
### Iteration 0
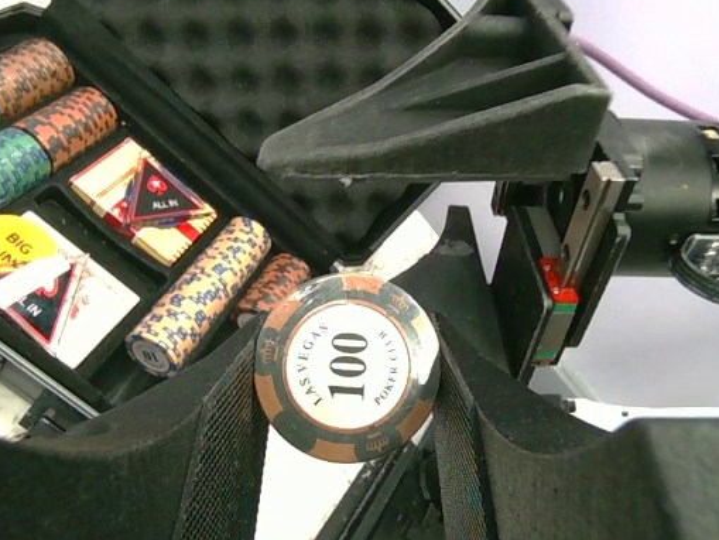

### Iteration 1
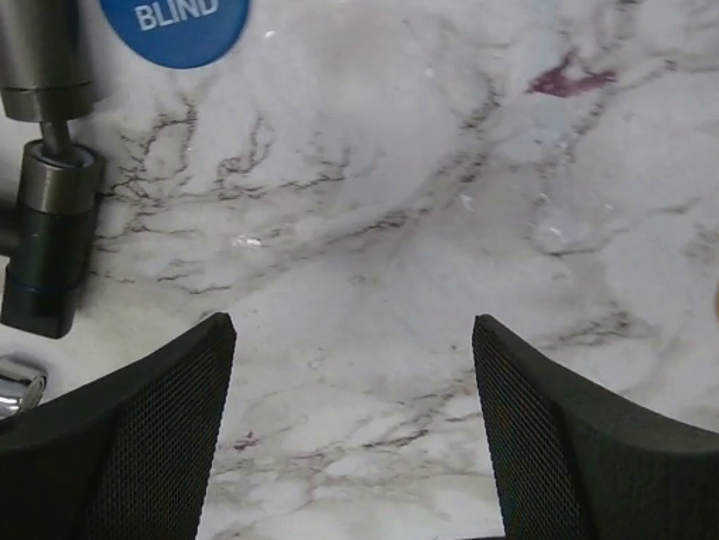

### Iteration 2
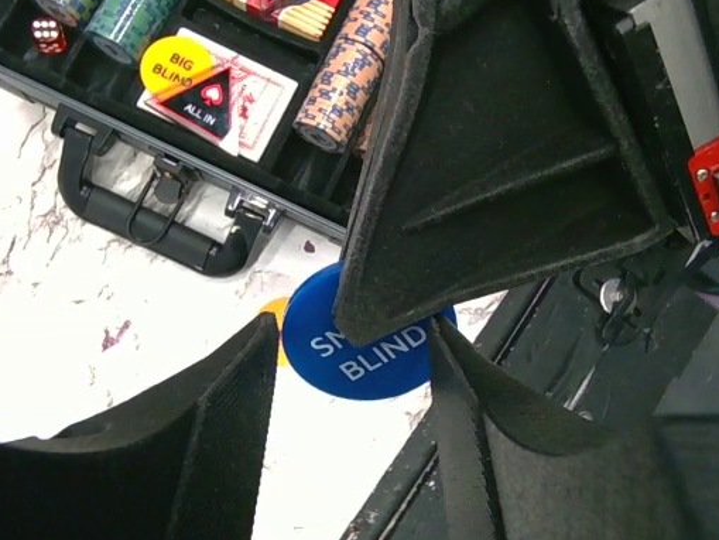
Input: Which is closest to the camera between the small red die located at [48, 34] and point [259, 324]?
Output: point [259, 324]
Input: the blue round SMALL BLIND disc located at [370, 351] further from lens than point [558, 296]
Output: no
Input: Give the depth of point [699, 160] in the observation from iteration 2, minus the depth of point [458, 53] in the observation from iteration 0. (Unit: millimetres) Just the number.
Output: -71
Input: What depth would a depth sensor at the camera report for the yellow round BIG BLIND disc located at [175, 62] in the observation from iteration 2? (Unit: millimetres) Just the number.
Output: 377
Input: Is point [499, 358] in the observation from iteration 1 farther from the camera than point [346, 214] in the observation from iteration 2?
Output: no
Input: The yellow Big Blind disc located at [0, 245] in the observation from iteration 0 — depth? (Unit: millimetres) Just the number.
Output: 340
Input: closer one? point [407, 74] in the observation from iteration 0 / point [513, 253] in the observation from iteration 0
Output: point [407, 74] in the observation from iteration 0
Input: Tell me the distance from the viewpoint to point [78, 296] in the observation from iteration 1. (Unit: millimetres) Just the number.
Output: 232
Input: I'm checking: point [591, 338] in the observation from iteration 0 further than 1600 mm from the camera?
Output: no
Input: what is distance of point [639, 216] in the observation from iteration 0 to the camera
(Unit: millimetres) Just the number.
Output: 172
